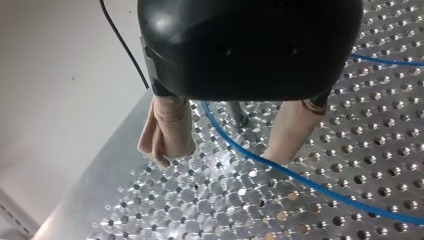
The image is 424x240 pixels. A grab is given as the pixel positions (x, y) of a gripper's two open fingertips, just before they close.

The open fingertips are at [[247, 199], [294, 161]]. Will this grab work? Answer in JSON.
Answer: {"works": false, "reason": "off_balance"}

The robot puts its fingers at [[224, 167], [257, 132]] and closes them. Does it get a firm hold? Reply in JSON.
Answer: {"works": true}

